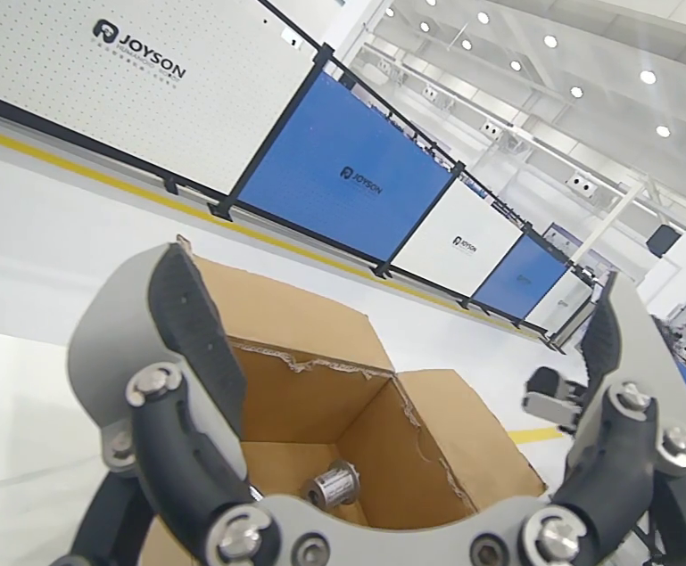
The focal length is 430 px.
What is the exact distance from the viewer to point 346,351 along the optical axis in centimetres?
60.8

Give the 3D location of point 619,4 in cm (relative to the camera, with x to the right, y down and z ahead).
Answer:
(505.9, -517.9, 681.0)

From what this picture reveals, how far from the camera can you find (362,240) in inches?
131.46

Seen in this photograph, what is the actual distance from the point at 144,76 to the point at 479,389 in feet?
9.06

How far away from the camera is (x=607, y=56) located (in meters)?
7.85

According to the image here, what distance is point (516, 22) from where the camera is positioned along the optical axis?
29.764 feet

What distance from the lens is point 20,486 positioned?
0.41 meters

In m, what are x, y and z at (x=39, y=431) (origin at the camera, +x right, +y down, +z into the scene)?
(-0.301, 0.148, 0.460)

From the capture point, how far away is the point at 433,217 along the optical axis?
3507mm

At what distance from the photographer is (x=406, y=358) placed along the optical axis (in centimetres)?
268.4

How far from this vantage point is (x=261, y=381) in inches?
21.69

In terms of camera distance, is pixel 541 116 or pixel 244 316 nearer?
pixel 244 316

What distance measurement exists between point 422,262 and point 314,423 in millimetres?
3265

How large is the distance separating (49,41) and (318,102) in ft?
4.19

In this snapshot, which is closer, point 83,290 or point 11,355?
point 11,355

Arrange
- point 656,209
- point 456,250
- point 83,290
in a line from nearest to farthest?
point 83,290, point 456,250, point 656,209

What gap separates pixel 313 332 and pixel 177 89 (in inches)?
79.57

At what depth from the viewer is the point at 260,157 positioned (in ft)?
8.40

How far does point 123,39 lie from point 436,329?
2.78 meters

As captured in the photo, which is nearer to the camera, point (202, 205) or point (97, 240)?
point (97, 240)

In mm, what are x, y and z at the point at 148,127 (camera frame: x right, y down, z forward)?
(-977, -786, 2205)

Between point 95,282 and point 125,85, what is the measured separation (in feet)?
3.43

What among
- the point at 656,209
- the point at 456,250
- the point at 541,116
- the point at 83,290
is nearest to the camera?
the point at 83,290
